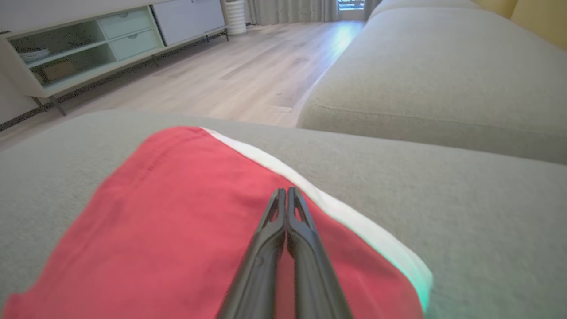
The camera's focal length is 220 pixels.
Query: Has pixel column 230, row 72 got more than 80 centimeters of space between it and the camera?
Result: Yes.
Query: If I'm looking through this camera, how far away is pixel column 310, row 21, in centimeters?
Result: 301.6 centimeters.
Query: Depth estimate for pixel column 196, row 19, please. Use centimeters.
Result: 208.5 centimeters.
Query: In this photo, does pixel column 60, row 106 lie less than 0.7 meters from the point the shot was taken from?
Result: No.
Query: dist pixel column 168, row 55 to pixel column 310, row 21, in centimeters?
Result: 197.5 centimeters.
